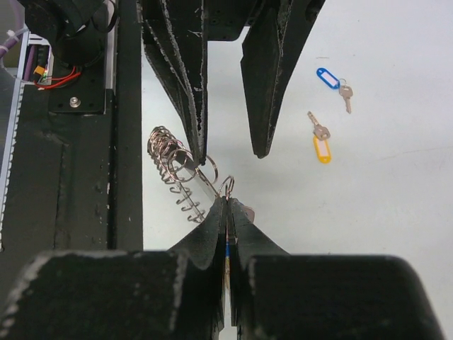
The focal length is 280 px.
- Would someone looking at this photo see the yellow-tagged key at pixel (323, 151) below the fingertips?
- No.
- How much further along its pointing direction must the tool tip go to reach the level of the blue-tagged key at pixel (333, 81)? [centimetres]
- About 33.9 cm, forward only.
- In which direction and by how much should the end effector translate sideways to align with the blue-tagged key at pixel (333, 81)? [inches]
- About 7.1 in right, I think.
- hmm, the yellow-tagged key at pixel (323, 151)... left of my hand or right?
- Pretty sure it's right.
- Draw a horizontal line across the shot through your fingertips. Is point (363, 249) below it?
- Yes.
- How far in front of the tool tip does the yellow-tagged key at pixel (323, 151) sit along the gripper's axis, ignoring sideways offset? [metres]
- About 0.213 m, forward only.
